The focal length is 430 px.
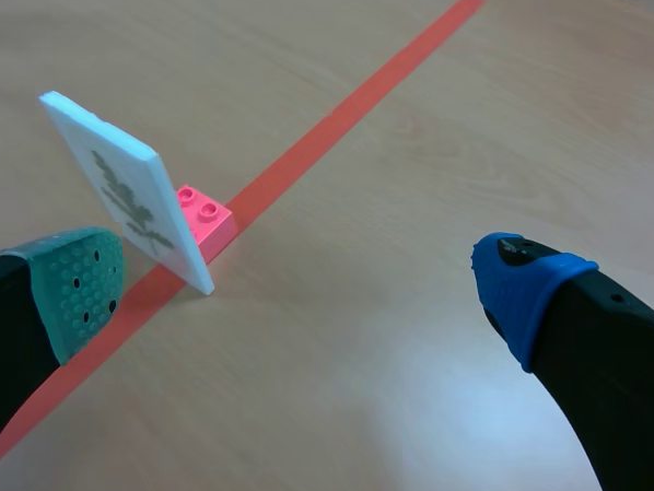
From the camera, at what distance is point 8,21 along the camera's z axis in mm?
330

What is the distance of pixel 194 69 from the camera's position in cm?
30.6

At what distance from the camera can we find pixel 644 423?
64mm

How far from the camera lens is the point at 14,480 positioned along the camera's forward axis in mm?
172

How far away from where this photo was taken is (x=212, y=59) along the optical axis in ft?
1.026

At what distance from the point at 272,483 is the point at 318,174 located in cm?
16.3

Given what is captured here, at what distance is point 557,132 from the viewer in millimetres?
283

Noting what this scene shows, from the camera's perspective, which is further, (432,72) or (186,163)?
(432,72)

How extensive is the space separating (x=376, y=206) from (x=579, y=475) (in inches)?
6.22

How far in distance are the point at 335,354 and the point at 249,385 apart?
4.1 cm

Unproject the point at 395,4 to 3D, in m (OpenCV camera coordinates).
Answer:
(0.059, -0.208, 0.361)

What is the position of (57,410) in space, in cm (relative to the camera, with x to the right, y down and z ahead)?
(-11.5, 7.1, 18.5)

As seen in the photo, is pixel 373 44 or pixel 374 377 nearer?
pixel 374 377

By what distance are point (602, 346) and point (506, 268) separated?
2.8cm

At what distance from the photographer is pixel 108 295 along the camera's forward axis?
0.107 metres

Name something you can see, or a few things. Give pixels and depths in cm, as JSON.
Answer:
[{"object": "compound leaf", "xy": [126, 190], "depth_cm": 17.0}, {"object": "pink brick", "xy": [207, 223], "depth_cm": 21.6}]

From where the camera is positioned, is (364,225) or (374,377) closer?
(374,377)

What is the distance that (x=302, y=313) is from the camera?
0.211 meters
